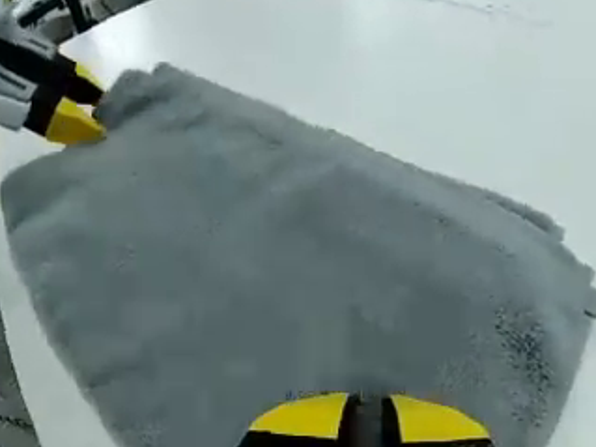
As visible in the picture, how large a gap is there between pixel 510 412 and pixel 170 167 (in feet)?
0.694

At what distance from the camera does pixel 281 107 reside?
27.8 centimetres

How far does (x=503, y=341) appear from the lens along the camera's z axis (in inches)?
4.63

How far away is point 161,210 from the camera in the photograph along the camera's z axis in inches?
7.98

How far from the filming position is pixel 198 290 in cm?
16.3

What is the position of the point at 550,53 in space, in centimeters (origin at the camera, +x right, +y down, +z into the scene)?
(24.5, -17.1, 30.5)

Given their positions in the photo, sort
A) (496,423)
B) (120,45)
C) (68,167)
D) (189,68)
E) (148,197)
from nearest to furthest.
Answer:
(496,423) < (148,197) < (68,167) < (189,68) < (120,45)

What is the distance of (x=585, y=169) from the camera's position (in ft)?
0.617

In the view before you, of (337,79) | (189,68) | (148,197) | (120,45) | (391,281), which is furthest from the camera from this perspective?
(120,45)

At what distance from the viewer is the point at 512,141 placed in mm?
216

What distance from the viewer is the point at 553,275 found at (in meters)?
0.132

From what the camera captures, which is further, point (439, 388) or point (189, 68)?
point (189, 68)

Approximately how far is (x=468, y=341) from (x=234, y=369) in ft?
0.270

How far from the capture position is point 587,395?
0.353 ft

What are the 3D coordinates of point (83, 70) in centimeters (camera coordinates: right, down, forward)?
(-18.3, -12.1, 27.4)

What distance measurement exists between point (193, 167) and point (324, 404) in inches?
6.46

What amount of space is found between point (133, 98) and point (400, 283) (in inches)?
9.70

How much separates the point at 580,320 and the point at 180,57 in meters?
0.432

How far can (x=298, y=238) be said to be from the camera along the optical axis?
0.172m

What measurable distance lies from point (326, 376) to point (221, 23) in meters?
0.483

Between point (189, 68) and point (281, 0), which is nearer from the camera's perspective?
point (189, 68)

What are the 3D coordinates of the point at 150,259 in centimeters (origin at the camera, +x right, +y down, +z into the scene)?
(-7.1, 1.7, 17.9)

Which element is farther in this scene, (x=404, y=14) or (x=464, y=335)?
(x=404, y=14)
